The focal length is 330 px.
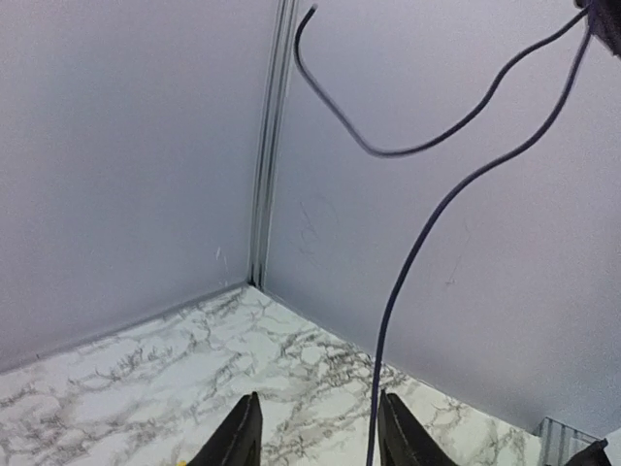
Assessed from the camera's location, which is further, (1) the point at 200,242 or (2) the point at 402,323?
(1) the point at 200,242

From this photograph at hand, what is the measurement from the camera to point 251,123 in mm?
664

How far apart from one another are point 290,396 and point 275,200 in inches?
17.14

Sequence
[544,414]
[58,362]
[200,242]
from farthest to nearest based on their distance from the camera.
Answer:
[200,242]
[544,414]
[58,362]

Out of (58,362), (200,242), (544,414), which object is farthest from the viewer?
(200,242)

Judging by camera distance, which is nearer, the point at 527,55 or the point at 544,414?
the point at 527,55

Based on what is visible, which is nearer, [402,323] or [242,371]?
[242,371]

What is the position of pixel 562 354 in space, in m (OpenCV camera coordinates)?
(0.407, 0.190, 0.414)

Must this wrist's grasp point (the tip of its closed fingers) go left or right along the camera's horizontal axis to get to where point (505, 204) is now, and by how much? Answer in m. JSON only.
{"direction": "right", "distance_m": 0.289}

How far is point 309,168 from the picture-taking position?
0.667m

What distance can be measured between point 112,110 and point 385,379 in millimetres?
642

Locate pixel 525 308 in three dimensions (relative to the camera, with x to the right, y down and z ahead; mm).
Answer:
(338, 111, 448)

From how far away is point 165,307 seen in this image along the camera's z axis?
628mm

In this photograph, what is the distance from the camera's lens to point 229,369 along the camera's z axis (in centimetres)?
50.3

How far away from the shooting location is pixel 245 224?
2.457 feet

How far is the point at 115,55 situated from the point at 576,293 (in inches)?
31.74

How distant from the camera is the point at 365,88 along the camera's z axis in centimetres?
54.9

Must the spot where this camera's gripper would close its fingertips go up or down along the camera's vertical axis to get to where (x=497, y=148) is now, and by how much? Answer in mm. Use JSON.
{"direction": "up", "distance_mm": 193}

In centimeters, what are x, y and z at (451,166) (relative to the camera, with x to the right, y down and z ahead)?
(21.7, -11.7, 48.7)

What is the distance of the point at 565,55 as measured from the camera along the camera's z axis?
33.0cm

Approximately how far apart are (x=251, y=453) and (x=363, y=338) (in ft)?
2.070

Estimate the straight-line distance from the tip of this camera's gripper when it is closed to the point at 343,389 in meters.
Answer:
0.449

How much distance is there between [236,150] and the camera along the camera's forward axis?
656mm

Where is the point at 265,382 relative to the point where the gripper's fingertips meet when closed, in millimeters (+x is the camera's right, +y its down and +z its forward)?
(-83, 176, 395)

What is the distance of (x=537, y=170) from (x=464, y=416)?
0.406 m

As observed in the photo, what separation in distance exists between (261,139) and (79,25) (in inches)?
17.61

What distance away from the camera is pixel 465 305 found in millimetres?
515
